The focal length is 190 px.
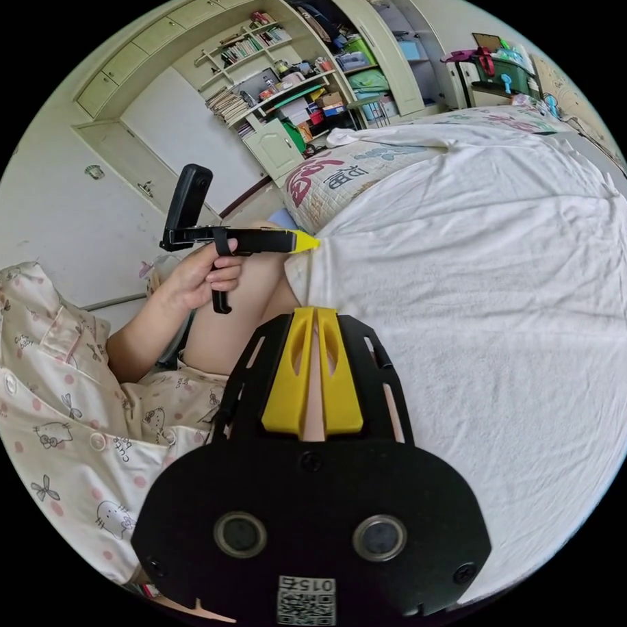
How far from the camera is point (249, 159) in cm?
248.3

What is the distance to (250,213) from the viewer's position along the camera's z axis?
2472 millimetres

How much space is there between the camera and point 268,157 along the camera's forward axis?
6.774ft

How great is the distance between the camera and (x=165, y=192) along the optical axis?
6.062 ft

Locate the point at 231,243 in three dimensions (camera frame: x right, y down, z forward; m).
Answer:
(-0.092, -0.080, 0.201)

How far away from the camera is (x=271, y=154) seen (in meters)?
2.043

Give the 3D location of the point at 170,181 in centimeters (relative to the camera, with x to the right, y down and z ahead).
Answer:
(-215.6, -200.3, 204.3)

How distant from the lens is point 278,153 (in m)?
2.058

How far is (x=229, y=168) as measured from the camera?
8.250 ft

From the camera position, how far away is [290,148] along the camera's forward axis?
6.684 feet

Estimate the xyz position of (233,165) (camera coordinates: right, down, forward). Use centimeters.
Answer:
(-131.2, -242.3, 248.5)

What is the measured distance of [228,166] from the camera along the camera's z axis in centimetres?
247.7
